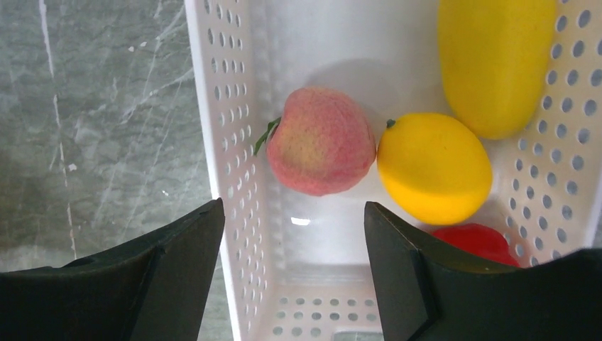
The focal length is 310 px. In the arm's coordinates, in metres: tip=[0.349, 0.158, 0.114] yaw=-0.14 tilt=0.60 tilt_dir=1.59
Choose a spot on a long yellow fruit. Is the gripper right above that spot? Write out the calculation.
Long yellow fruit: pixel (494, 32)
Going straight down, the gripper lands at: (304, 182)
Gap right in the image ~ 0.102 m
Gap up in the image ~ 0.085 m
Image right, in the arm's axes = (cos(yaw), sin(yaw)) = (cos(-0.14), sin(-0.14)) = (0.990, -0.140)
Image up, in the arm's axes = (-sin(yaw), cos(yaw)) = (0.140, 0.990)
Move = gap right * image right + gap up * image up = 0.102 * (0.990, -0.140) + 0.085 * (0.140, 0.990) = (0.113, 0.070) m
Target = tip + move = (0.349, 0.158) + (0.113, 0.070) = (0.462, 0.228) m
Length of the move = sqrt(0.113**2 + 0.070**2) = 0.133 m
Lined up (within 0.02 m)? 0.133 >= 0.02, so no
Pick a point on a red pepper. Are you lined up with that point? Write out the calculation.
Red pepper: pixel (475, 238)
Going straight down, the gripper lands at: (304, 182)
Gap right in the image ~ 0.118 m
Gap up in the image ~ -0.049 m
Image right, in the arm's axes = (cos(yaw), sin(yaw)) = (cos(-0.14), sin(-0.14)) = (0.990, -0.140)
Image up, in the arm's axes = (-sin(yaw), cos(yaw)) = (0.140, 0.990)
Move = gap right * image right + gap up * image up = 0.118 * (0.990, -0.140) + (-0.049) * (0.140, 0.990) = (0.110, -0.065) m
Target = tip + move = (0.349, 0.158) + (0.110, -0.065) = (0.459, 0.093) m
Length of the move = sqrt(0.110**2 + (-0.065)**2) = 0.128 m
Lined up (within 0.02 m)? 0.128 >= 0.02, so no
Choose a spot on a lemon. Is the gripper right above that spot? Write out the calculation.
Lemon: pixel (435, 172)
Going straight down, the gripper lands at: (304, 182)
Gap right in the image ~ 0.079 m
Gap up in the image ~ 0.005 m
Image right, in the arm's axes = (cos(yaw), sin(yaw)) = (cos(-0.14), sin(-0.14)) = (0.990, -0.140)
Image up, in the arm's axes = (-sin(yaw), cos(yaw)) = (0.140, 0.990)
Move = gap right * image right + gap up * image up = 0.079 * (0.990, -0.140) + 0.005 * (0.140, 0.990) = (0.079, -0.006) m
Target = tip + move = (0.349, 0.158) + (0.079, -0.006) = (0.428, 0.152) m
Length of the move = sqrt(0.079**2 + (-0.006)**2) = 0.079 m
Lined up (within 0.02 m)? 0.079 >= 0.02, so no
